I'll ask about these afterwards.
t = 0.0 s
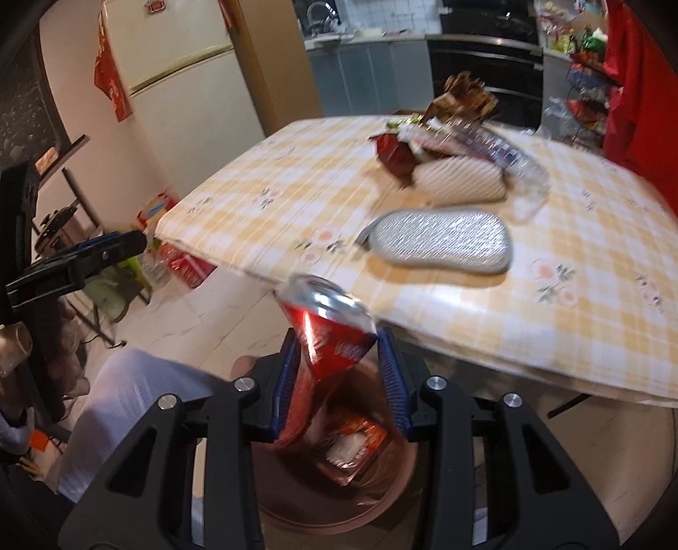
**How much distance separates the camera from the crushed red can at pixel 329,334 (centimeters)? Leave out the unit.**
9.9

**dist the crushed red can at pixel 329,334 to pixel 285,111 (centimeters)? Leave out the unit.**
121.9

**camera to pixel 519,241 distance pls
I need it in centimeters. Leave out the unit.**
25.3

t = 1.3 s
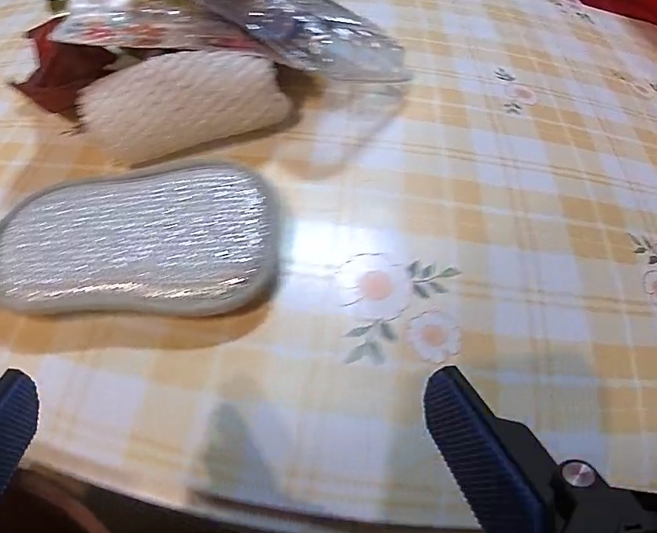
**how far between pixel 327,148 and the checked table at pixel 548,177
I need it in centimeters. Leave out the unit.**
14.7

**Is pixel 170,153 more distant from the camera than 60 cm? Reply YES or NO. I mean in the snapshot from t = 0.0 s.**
YES.

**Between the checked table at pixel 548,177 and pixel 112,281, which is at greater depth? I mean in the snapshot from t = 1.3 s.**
checked table at pixel 548,177

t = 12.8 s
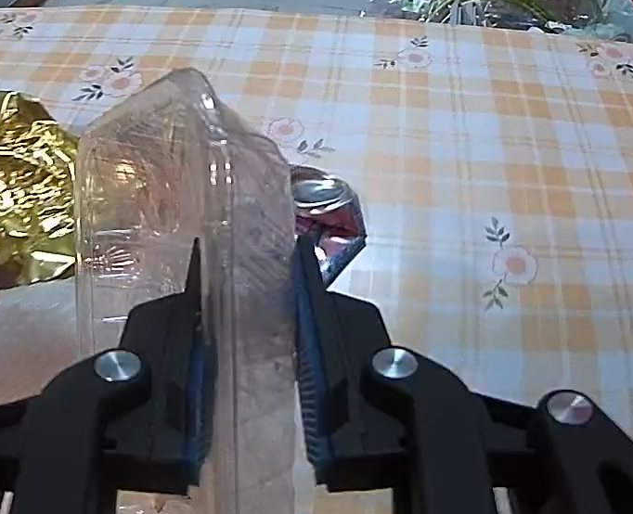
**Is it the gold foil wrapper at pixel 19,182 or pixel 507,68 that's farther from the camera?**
pixel 507,68

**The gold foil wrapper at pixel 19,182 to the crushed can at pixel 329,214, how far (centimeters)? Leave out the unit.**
19.7

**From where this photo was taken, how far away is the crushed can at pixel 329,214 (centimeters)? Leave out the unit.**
35.3

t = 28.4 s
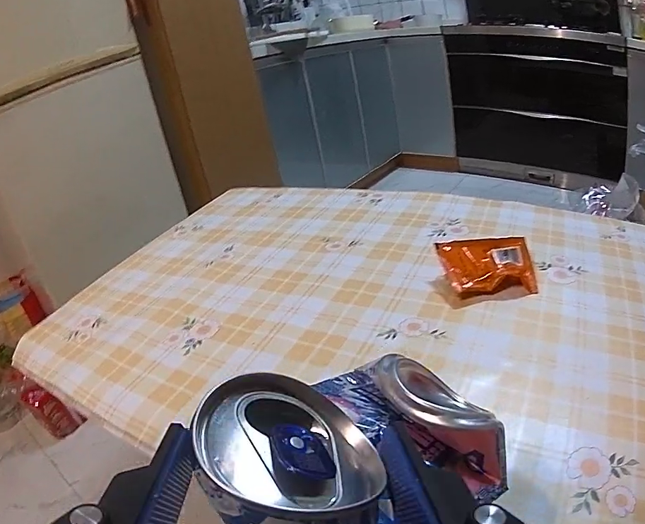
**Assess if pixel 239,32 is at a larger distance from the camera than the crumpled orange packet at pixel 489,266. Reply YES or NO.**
YES.

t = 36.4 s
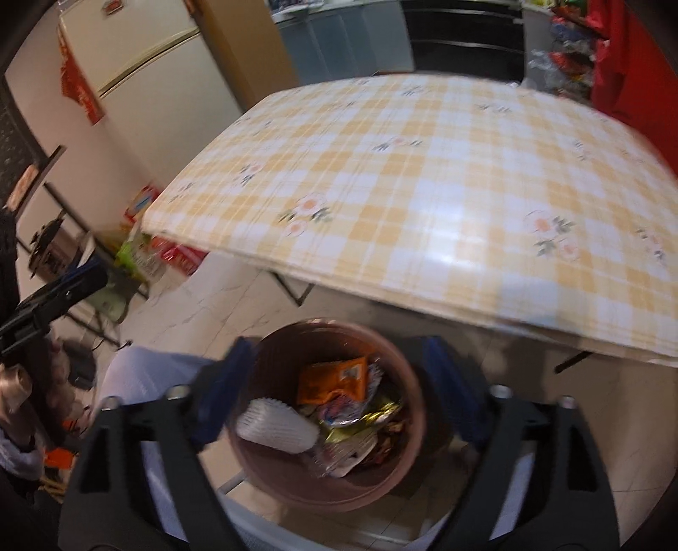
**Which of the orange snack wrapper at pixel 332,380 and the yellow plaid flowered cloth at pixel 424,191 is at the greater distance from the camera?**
orange snack wrapper

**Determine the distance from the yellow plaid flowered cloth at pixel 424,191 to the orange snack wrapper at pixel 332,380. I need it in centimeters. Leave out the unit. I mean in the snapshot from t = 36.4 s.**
30.5

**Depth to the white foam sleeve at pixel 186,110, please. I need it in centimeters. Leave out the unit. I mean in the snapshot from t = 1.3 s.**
25.9

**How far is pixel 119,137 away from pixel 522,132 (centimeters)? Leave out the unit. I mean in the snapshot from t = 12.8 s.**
35.5

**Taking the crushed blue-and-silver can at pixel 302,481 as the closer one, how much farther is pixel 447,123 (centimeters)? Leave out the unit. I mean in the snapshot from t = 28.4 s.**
203.8

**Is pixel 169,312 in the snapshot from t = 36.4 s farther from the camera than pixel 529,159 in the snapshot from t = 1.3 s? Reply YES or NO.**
YES.

